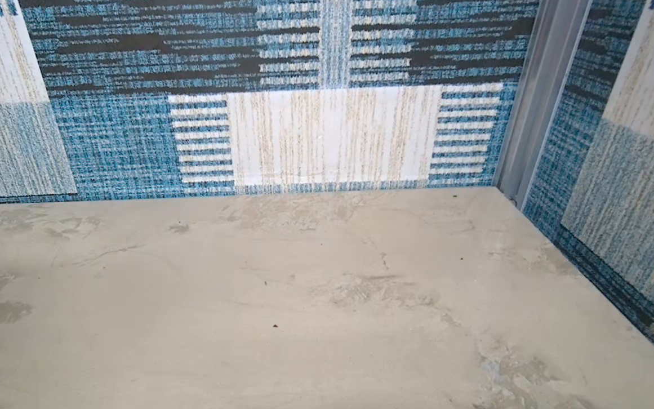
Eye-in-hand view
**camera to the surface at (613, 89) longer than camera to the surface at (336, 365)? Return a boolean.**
true

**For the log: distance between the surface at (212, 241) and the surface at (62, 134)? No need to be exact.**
252 mm

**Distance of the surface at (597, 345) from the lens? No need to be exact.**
285 mm

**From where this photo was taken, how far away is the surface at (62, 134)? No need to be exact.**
446 mm

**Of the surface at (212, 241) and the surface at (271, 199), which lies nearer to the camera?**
the surface at (212, 241)

